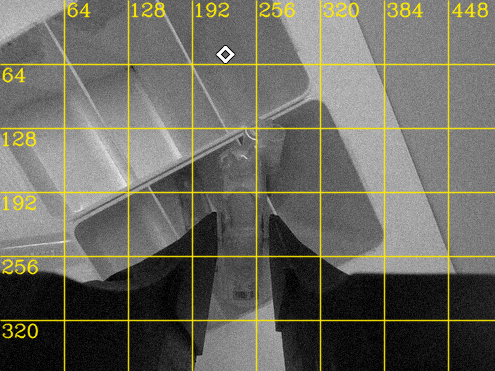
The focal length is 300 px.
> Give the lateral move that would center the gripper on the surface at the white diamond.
1.5 centimeters to the left
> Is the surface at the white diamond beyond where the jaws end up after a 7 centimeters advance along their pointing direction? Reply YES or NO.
YES
